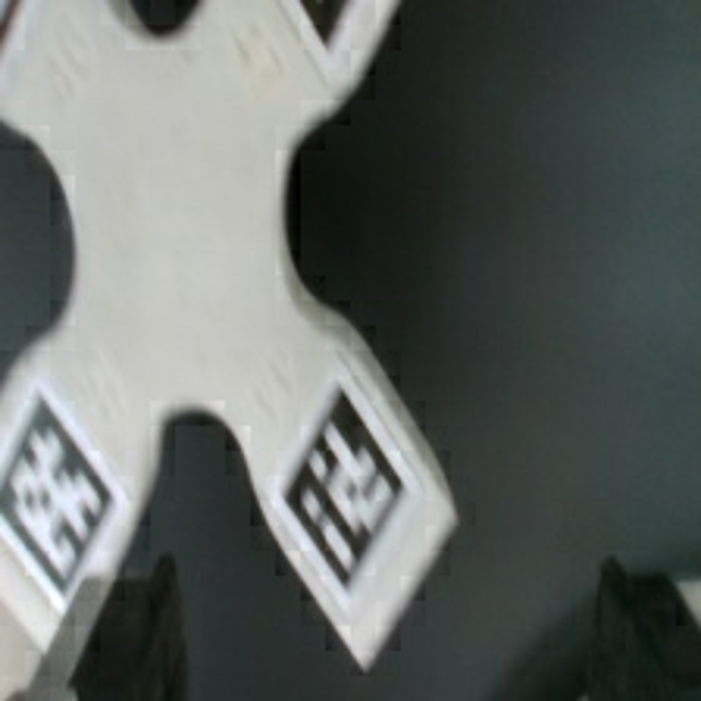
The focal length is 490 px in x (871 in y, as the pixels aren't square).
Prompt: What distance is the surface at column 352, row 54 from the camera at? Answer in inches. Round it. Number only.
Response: 4

